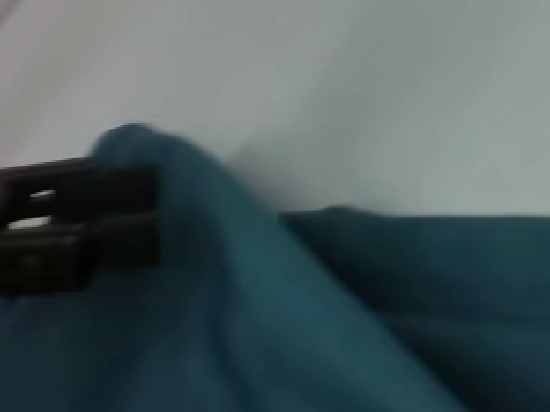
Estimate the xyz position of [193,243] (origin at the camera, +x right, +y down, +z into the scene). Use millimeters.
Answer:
(-30, 14, 408)

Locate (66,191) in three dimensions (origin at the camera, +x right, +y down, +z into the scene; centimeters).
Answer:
(-7.6, -0.6, 40.6)

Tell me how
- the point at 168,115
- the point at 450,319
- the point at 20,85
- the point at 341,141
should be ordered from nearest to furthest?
1. the point at 450,319
2. the point at 341,141
3. the point at 168,115
4. the point at 20,85

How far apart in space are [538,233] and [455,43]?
12.0 centimetres

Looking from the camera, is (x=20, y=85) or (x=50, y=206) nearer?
(x=50, y=206)

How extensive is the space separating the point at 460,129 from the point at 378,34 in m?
0.094

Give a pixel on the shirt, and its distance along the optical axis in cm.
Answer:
[531,397], 27.9 cm

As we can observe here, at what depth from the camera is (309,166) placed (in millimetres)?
426

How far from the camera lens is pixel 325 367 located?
0.327m

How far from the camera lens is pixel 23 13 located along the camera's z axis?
2.701 feet

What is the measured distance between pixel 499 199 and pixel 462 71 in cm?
7.5

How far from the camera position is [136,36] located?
640 mm

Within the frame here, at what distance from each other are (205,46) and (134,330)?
0.648 feet

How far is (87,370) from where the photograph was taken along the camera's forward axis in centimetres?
42.0

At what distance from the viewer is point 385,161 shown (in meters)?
0.392

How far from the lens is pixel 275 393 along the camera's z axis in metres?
0.345

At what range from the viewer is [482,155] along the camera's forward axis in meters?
0.356

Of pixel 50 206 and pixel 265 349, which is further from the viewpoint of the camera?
pixel 50 206
